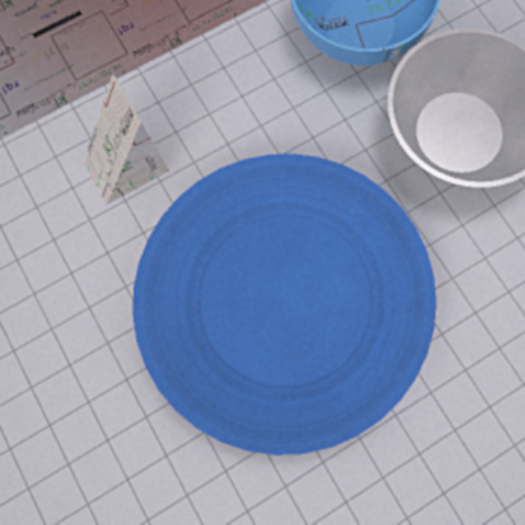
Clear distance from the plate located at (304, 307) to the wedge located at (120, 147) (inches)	1.1 in
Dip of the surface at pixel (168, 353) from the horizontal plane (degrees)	20°
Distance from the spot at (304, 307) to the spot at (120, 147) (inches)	6.9 in
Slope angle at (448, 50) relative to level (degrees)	63°
